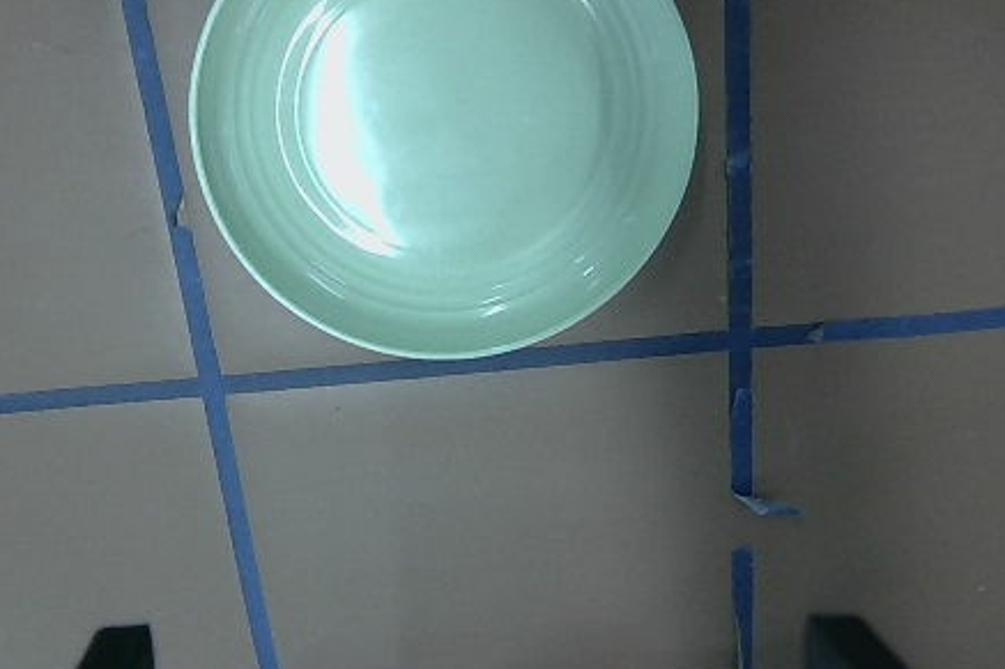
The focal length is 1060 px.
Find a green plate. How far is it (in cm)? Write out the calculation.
Location: (447, 106)
Edge pixels: (189, 110), (697, 110)
Span in pixels = 697 − 189 = 508 px
Actual span ≈ 20.5 cm
Depth = focal length × actual span ÷ span in pixels = 1060 × 20.5 ÷ 508 = 42.8 cm
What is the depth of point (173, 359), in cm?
49.3
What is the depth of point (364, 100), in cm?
43.9
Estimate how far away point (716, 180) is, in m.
0.45
